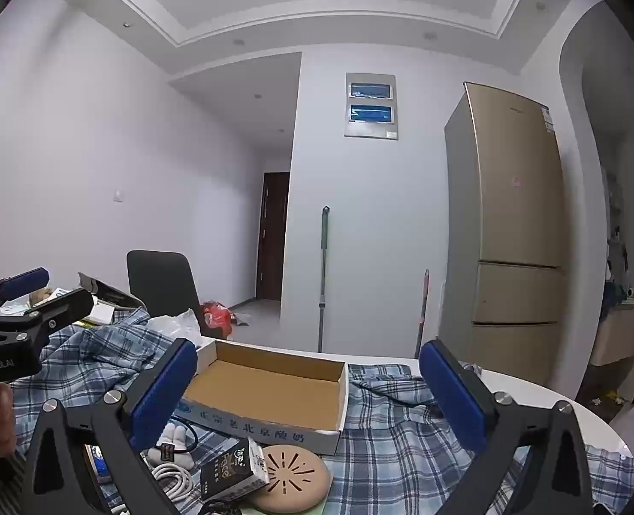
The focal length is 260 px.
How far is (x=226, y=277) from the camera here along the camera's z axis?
11.090 ft

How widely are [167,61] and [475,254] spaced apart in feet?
8.391

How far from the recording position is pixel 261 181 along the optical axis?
4.314 m

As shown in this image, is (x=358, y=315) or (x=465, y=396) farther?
(x=358, y=315)

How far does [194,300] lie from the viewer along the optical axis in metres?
1.052

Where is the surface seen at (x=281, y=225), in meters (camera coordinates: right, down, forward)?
(-0.580, -0.530, 4.293)

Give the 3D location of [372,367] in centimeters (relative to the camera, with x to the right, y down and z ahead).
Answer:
(11.0, 21.4, 47.8)

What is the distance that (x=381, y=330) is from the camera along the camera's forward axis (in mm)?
1437

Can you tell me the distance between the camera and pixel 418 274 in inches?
55.32

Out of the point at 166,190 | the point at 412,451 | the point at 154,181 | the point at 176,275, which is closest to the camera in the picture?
the point at 412,451

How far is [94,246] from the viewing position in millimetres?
1316

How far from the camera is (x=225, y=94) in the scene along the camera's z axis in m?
2.152

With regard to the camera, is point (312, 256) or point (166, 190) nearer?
point (312, 256)

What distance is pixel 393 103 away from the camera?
55.34 inches

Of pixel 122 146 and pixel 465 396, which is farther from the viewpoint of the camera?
pixel 122 146

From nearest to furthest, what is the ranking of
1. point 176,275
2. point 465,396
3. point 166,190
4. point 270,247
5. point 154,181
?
1. point 465,396
2. point 176,275
3. point 154,181
4. point 166,190
5. point 270,247

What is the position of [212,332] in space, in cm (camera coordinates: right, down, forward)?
(-51.9, 37.0, 120.0)

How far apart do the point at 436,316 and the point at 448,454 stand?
1.298 m

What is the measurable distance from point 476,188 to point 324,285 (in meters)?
0.954

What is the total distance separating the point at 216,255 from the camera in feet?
10.134

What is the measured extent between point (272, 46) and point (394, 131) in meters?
1.163

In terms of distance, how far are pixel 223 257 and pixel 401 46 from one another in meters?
3.040

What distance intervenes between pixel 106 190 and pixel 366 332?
1979 millimetres
